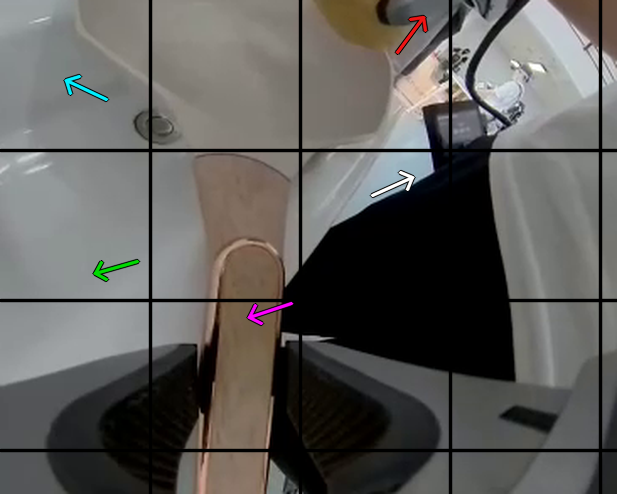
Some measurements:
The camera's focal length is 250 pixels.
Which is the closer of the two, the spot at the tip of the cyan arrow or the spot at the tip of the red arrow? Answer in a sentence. In the comparison between the spot at the tip of the cyan arrow and the spot at the tip of the red arrow, the closer to the camera is the spot at the tip of the red arrow.
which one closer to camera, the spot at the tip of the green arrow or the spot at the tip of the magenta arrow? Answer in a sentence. Of the spot at the tip of the magenta arrow and the spot at the tip of the green arrow, the one nearer the lens is the spot at the tip of the magenta arrow.
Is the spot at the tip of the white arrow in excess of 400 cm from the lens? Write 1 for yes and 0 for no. 0
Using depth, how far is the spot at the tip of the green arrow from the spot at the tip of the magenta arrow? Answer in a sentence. Going straight from the spot at the tip of the green arrow to the spot at the tip of the magenta arrow covers 20 cm.
